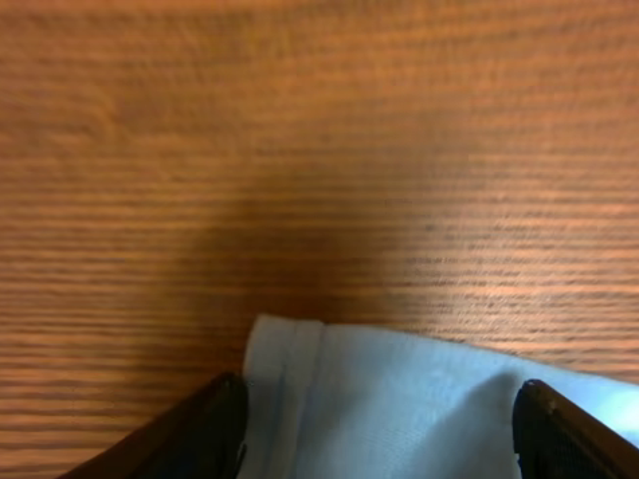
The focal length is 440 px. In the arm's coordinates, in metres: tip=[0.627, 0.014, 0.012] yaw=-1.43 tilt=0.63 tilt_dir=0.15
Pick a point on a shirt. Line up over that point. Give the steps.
Shirt: pixel (355, 401)
Spot straight below the gripper: (380, 390)
Error right in the image: about -0.005 m
Error up in the image: about -0.002 m
Image right, in the arm's axes = (cos(yaw), sin(yaw)) = (cos(-1.43), sin(-1.43)) = (0.140, -0.990)
Image up, in the arm's axes = (-sin(yaw), cos(yaw)) = (0.990, 0.140)
Move = error right * image right + error up * image up = -0.005 * (0.140, -0.990) + (-0.002) * (0.990, 0.140) = (-0.003, 0.005) m
Goal = tip + move = (0.627, 0.014) + (-0.003, 0.005) = (0.624, 0.019) m
Distance to move = sqrt((-0.003)^2 + 0.005^2) = 0.006 m
Lined up before the move (within 0.02 m)? 0.006 < 0.02, so yes
